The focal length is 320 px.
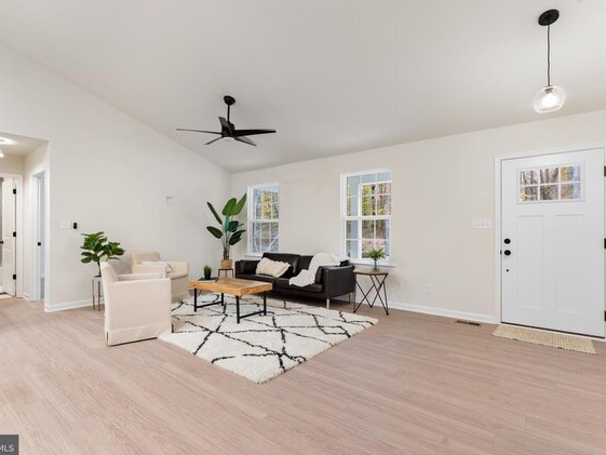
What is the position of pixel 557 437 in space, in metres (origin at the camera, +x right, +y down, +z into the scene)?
(1.47, 1.21, 1.90)

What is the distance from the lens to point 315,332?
3633 millimetres

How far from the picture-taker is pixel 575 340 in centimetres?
353

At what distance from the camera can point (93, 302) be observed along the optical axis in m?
4.66

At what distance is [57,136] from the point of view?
456cm

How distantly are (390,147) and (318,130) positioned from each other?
1.18m

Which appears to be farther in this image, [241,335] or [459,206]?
[459,206]

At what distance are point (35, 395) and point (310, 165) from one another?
487cm

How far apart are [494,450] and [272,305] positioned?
3.48 metres

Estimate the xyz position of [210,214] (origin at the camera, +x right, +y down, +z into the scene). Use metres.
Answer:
(-2.02, -0.28, 6.79)

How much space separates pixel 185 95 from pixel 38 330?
11.6ft

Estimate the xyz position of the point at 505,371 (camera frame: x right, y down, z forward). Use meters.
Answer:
(1.71, 1.22, 2.77)

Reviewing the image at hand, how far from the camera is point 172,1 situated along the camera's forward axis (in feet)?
10.1

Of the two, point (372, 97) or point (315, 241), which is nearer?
point (372, 97)

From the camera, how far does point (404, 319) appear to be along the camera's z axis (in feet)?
14.3

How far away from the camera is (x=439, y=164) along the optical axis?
15.1ft

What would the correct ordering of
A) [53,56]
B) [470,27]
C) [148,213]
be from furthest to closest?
[148,213], [53,56], [470,27]

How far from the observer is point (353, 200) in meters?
5.52

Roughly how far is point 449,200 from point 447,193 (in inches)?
3.8

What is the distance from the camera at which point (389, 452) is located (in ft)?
5.64

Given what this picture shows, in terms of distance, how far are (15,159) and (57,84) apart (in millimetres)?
1873

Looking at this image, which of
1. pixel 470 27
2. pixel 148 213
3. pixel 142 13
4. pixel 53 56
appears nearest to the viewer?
pixel 470 27

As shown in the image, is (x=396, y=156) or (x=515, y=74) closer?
(x=515, y=74)
